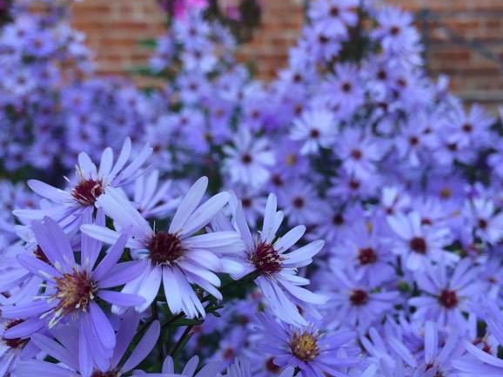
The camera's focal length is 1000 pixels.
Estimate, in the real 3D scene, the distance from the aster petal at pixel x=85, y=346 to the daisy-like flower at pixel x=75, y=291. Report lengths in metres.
0.017 metres

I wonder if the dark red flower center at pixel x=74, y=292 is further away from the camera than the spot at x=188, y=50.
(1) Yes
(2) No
(2) No

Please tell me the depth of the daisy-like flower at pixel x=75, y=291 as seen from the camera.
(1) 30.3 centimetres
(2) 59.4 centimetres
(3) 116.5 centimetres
(1) 30.3 centimetres

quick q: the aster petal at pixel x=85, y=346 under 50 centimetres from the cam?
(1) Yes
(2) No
(1) Yes

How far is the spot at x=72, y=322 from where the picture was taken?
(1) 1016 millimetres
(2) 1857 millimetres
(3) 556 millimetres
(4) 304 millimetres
(4) 304 millimetres

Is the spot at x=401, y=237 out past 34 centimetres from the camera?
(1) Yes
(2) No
(1) Yes

